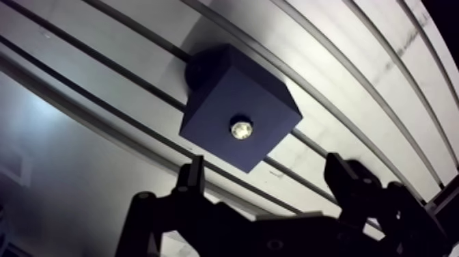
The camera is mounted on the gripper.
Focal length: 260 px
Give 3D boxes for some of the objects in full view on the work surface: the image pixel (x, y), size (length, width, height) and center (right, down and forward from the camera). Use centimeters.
dark blue box: [225, 84], [9.2, 7.6, 7.0], [0.2, -2.7, 23.8] cm

